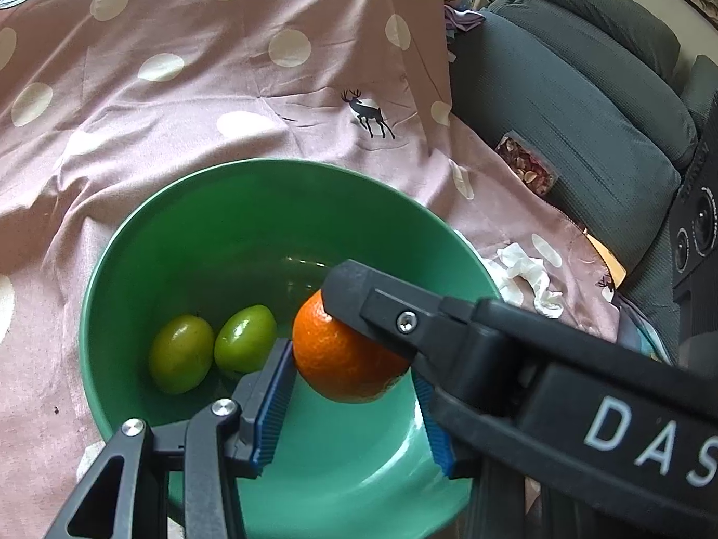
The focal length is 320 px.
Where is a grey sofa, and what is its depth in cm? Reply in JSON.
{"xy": [592, 92], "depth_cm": 48.2}
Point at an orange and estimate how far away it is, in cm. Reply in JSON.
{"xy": [348, 359], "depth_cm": 9.6}
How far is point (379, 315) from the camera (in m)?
0.08
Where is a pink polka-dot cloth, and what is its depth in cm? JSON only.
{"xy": [203, 82], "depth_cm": 34.2}
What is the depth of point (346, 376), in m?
0.10
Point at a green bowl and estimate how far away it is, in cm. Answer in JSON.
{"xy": [192, 217], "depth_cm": 16.0}
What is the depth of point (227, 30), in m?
0.36
